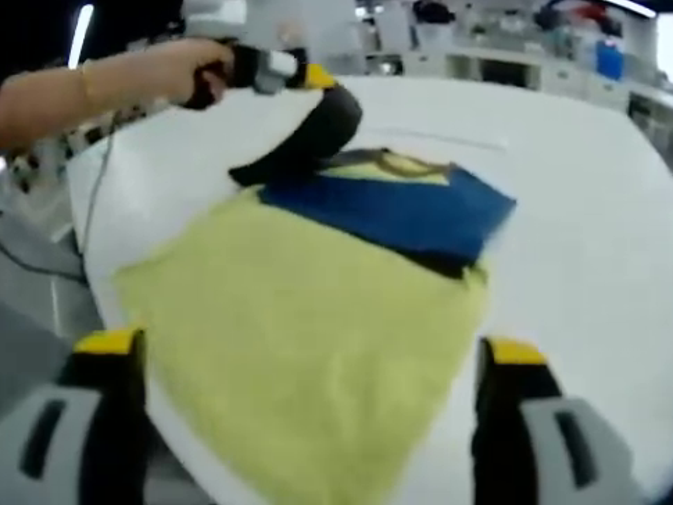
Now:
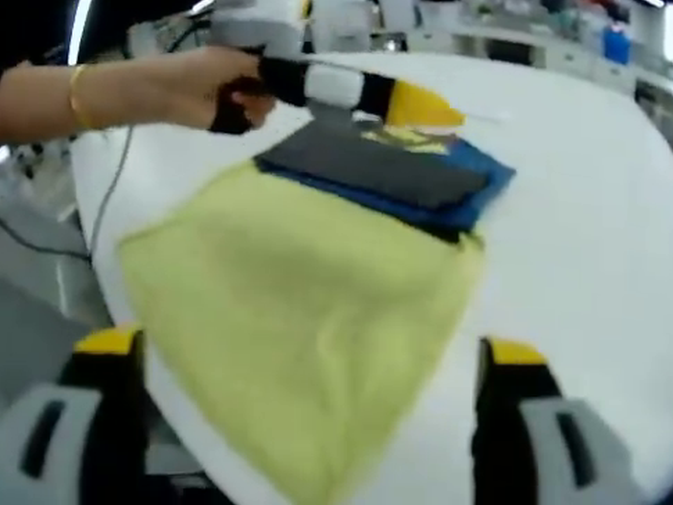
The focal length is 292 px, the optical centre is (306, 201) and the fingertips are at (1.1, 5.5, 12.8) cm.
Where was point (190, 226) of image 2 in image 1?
[189, 258]
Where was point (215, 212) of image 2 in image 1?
[215, 244]
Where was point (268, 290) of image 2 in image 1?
[272, 324]
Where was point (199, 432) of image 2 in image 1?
[207, 465]
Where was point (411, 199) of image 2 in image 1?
[412, 232]
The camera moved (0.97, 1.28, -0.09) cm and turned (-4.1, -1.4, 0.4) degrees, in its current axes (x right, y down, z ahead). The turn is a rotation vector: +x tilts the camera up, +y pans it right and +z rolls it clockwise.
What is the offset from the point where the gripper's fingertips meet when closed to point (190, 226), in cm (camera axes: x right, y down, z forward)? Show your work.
Match in image 1: (189, 258)
Lens distortion: too large to triangulate
Estimated depth ≈ 33.2 cm
Right of the camera ≈ -13.9 cm
Down from the camera ≈ 3.0 cm
Offset = (right, down, depth) - fingertips = (-13.9, 3.0, 33.2) - (1.1, 5.5, 12.8) = (-15.0, -2.5, 20.4) cm
Would the fingertips close on that exact spot? no
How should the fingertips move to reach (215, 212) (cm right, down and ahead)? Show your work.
Match in image 1: (215, 244)
Lens distortion: too large to triangulate
Estimated depth ≈ 34.5 cm
Right of the camera ≈ -11.1 cm
Down from the camera ≈ 1.4 cm
Offset = (right, down, depth) - fingertips = (-11.1, 1.4, 34.5) - (1.1, 5.5, 12.8) = (-12.2, -4.1, 21.7) cm
Would the fingertips close on that exact spot? no
